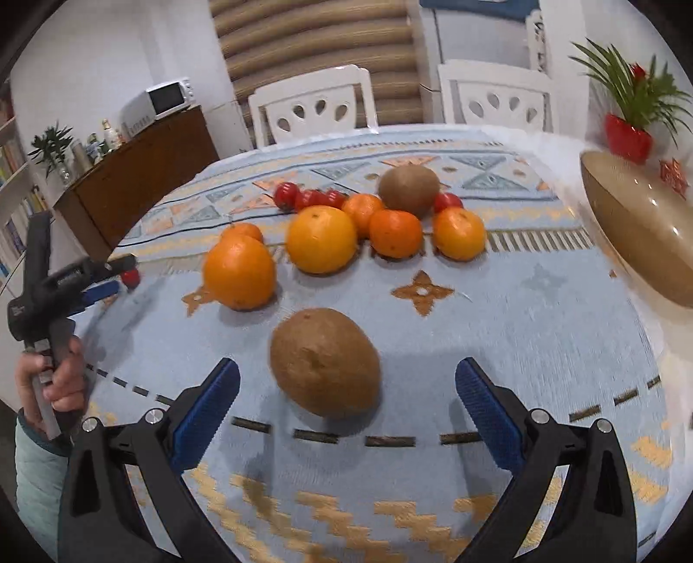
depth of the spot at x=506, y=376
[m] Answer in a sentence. From the lens, the spot at x=506, y=376 is about 0.129 m away.
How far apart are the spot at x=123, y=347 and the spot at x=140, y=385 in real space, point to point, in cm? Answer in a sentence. Measured point to point, the spot at x=123, y=347 and the spot at x=140, y=385 are 6.7 cm apart.
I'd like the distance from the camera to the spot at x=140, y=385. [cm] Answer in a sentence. The spot at x=140, y=385 lies at roughly 16.7 cm from the camera.
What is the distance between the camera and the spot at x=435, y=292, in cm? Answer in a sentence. The spot at x=435, y=292 sits 18.3 cm from the camera.
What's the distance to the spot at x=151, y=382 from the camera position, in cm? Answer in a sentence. From where the picture was taken, the spot at x=151, y=382 is about 16.8 cm away.
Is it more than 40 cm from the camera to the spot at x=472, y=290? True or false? False
